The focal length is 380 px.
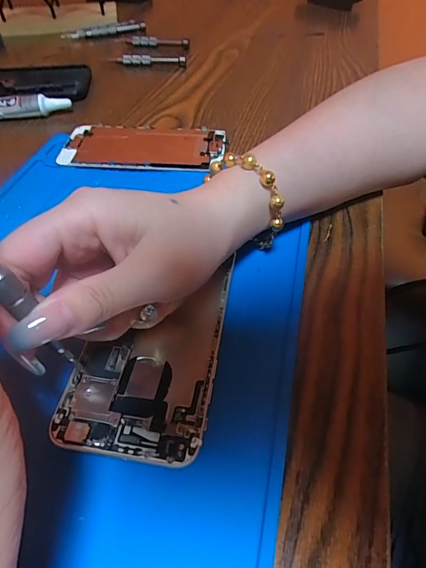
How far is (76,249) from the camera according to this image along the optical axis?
0.155m

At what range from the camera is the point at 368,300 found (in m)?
0.215

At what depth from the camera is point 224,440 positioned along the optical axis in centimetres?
16.3

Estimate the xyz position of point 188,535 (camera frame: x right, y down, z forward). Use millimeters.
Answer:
(-9, 96, 144)

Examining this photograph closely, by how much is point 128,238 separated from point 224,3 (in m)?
0.711

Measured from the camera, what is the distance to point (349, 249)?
0.801 feet

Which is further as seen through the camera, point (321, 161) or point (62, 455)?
point (321, 161)

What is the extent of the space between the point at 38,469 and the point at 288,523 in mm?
102

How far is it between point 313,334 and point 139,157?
0.659ft

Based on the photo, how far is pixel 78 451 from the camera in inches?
6.19

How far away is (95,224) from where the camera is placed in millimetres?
151

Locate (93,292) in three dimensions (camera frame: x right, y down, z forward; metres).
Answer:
(-0.047, 0.003, 0.147)

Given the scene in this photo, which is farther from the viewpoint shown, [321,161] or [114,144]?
[114,144]

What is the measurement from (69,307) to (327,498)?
0.128 metres

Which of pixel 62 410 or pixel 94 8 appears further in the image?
pixel 94 8

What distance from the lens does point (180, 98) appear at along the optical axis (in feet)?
1.287

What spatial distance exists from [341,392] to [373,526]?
54mm

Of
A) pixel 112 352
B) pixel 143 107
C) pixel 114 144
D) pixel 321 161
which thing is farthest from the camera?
pixel 143 107

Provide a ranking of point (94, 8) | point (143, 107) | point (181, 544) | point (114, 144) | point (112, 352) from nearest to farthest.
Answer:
point (181, 544) < point (112, 352) < point (114, 144) < point (143, 107) < point (94, 8)

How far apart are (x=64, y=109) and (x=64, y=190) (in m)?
0.137

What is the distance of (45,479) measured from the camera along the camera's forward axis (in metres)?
0.151

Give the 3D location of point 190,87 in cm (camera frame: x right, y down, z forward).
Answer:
(-2.4, -21.4, 41.0)

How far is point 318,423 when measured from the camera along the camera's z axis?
171 mm
